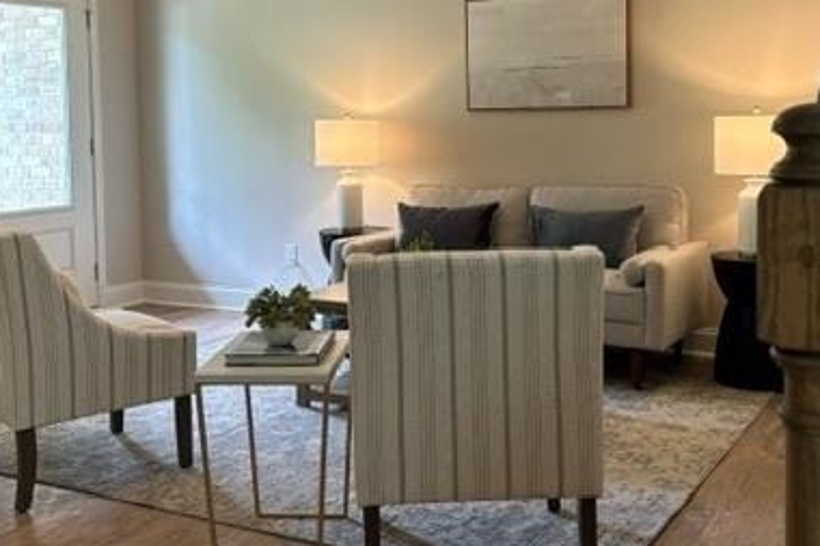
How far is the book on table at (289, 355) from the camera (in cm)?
275.0
